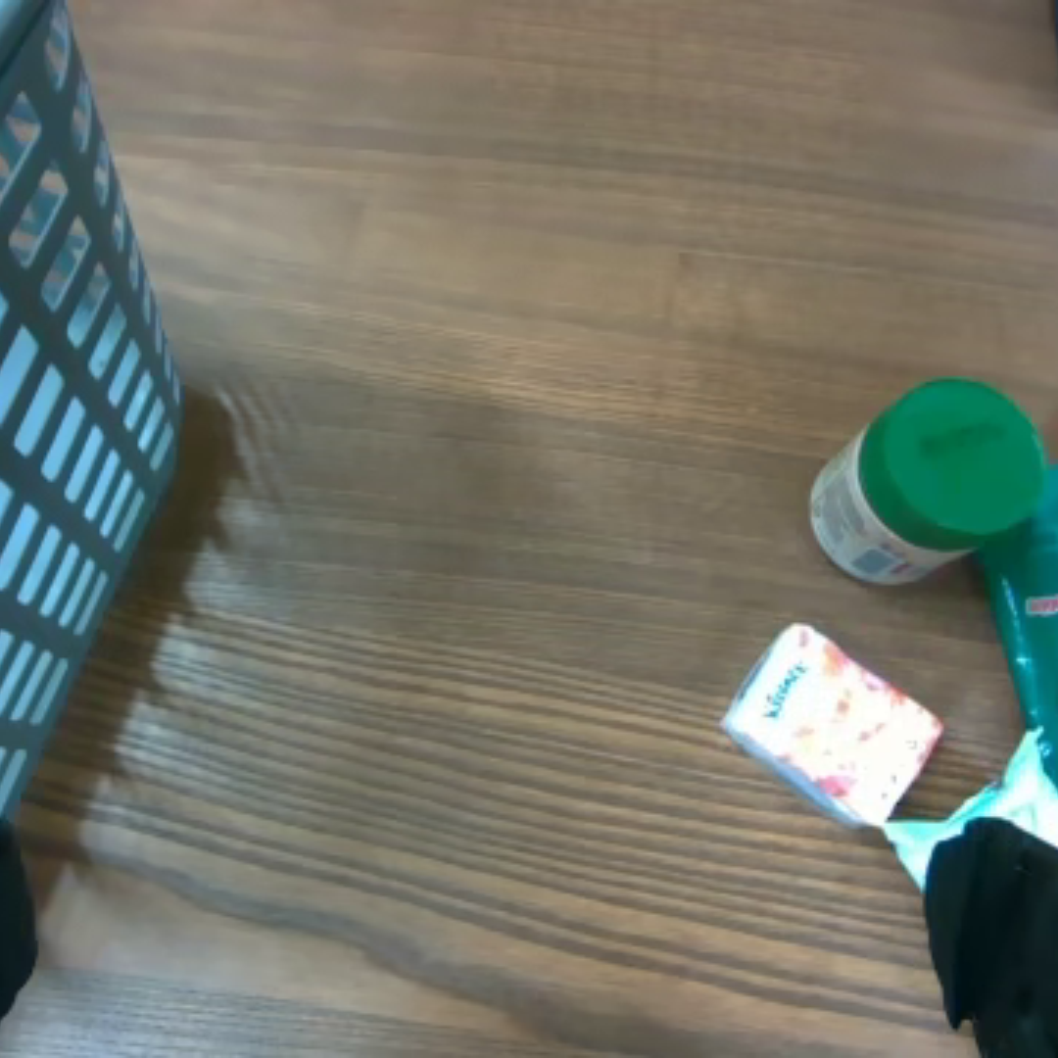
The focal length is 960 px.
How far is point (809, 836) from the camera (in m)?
0.408
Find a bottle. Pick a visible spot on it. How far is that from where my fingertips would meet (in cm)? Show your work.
Where the fingertips would meet: at (483, 868), depth ≈ 9.5 cm
Bottle: at (933, 483), depth ≈ 36.7 cm
Forward = object depth - fingertip depth = 36.7 - 9.5 = 27.2 cm
Right of the fingertips ≈ 17.1 cm
Down from the fingertips ≈ -5.2 cm
Straight-line distance = √(forward² + right² + down²) = √(27.2² + 17.1² + (-5.2)²) = 32.5 cm
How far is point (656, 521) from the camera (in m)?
0.448
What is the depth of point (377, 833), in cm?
40.3
